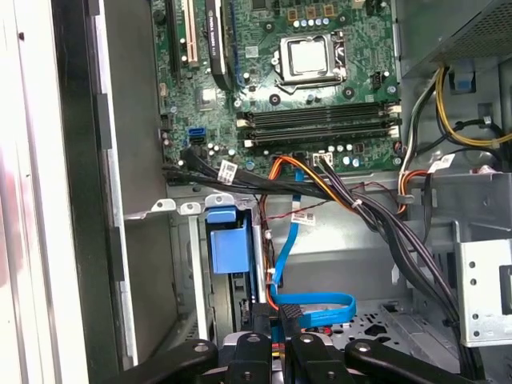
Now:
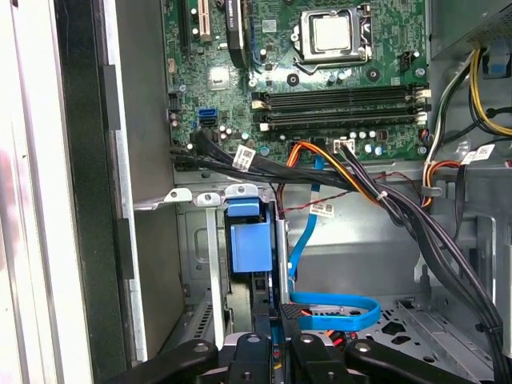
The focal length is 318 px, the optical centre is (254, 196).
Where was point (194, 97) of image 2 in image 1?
[184, 117]
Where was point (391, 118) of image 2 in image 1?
[365, 132]
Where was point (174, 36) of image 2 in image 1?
[165, 63]
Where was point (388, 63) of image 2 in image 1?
[362, 82]
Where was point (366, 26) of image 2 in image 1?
[340, 50]
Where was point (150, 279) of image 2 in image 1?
[143, 286]
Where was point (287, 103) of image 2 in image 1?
[270, 121]
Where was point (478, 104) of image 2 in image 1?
[443, 118]
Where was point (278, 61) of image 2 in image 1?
[260, 83]
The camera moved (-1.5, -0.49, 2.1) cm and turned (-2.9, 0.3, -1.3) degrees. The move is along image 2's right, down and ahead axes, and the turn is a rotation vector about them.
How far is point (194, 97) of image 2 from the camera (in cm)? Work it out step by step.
Same point in image 1: (184, 117)
Lens distortion: small
Without the rotation = (184, 117) rotated by (2.9, -0.3, 1.3) degrees = (183, 98)
Shift in x = 183 - 194 = -11 px
Pixels from centre = 183 - 254 = -71 px
Depth = (focal length * move right - pixels from centre * move ahead) / shift = (318 * (-1.5) - (-71) * 2.1) / (-11) = (-477 - (-149.1)) / (-11) = -327.9 / (-11) = 29.8 cm
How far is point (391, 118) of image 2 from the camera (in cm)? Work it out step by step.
Same point in image 1: (365, 132)
Lens distortion: small
Without the rotation = (365, 132) rotated by (2.9, -0.3, 1.3) degrees = (366, 118)
Shift in x = 366 - 391 = -25 px
Pixels from centre = 366 - 254 = 112 px
Depth = (focal length * move right - pixels from centre * move ahead) / shift = (318 * (-1.5) - 112 * 2.1) / (-25) = (-477 - 235.2) / (-25) = -712.2 / (-25) = 28.5 cm
